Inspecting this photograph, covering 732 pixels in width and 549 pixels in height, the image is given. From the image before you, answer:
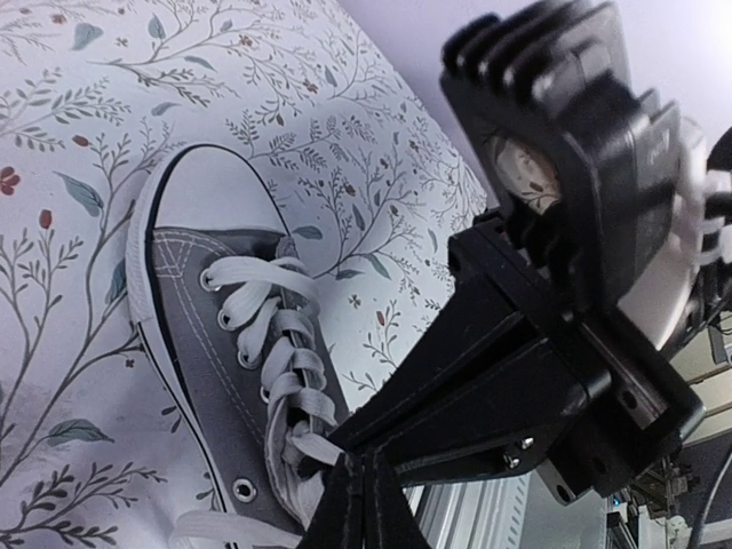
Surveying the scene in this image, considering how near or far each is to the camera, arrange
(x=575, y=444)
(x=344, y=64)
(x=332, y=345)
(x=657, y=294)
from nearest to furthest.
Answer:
(x=657, y=294)
(x=575, y=444)
(x=332, y=345)
(x=344, y=64)

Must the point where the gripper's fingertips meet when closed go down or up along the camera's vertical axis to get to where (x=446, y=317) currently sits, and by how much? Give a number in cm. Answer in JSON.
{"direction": "up", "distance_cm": 3.8}

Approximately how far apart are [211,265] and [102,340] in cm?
5.9

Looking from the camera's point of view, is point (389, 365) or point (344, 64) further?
point (344, 64)

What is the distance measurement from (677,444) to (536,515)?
0.349 metres

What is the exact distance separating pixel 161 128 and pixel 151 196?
78 millimetres

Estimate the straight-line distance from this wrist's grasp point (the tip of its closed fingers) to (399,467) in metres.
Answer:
0.009

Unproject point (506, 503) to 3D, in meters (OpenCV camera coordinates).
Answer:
(0.129, 0.211, 0.292)

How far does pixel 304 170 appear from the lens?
11.00 inches

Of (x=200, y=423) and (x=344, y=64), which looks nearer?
(x=200, y=423)

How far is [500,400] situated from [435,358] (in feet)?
0.071

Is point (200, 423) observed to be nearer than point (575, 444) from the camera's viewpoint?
No

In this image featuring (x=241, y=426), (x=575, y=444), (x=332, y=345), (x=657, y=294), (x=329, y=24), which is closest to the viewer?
(x=657, y=294)

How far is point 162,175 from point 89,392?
0.314ft

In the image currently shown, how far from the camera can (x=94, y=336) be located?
0.437 feet

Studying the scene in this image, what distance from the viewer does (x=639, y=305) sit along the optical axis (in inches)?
3.43

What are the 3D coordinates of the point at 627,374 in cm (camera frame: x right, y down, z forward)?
(7.0, 2.8, 8.4)

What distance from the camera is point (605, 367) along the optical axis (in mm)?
85

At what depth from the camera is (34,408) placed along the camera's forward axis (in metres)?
0.103

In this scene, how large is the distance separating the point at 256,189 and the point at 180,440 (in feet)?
0.393

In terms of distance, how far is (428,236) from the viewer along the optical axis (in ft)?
1.244

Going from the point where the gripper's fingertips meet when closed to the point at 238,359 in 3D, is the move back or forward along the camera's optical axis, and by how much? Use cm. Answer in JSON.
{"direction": "forward", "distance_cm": 3.9}

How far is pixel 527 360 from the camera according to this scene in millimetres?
90

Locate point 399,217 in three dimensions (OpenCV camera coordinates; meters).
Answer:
(0.034, -0.047, 0.353)

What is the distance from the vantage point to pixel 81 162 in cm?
15.3

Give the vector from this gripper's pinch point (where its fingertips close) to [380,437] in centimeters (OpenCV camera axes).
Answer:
(0.4, -0.6, 0.6)

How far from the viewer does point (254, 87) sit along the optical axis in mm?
275
